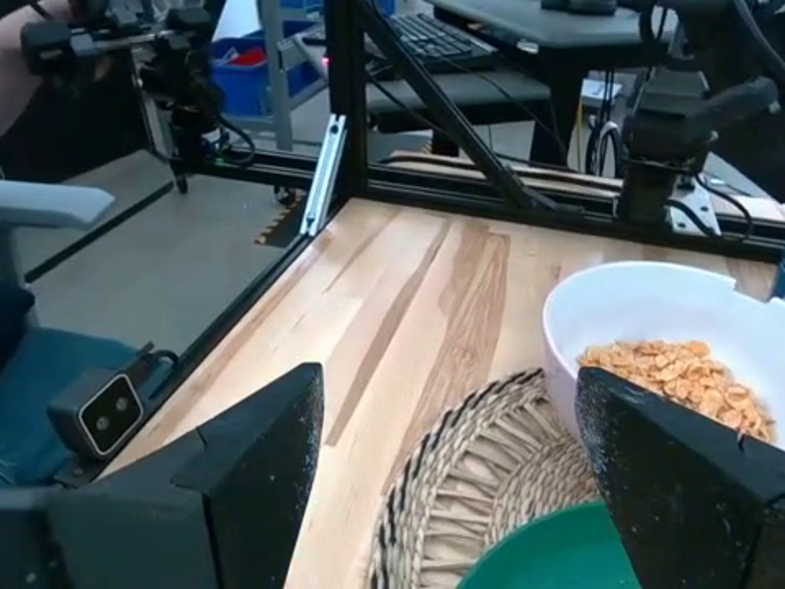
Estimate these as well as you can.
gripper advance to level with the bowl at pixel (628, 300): 28.8 cm
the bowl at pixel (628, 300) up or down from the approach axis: down
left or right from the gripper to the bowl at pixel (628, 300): right
